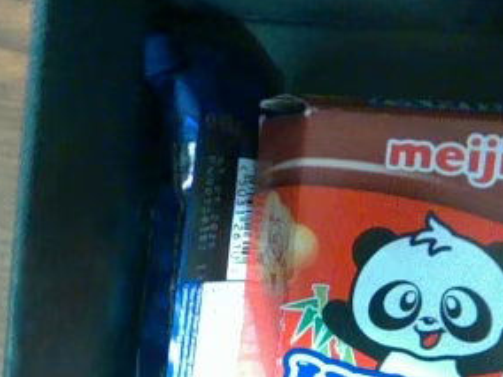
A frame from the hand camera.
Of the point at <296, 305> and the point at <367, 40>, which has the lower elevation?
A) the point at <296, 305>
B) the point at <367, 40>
B) the point at <367, 40>

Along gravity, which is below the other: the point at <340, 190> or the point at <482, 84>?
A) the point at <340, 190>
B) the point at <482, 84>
B) the point at <482, 84>

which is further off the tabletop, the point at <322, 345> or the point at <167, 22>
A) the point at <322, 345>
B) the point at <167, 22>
A) the point at <322, 345>

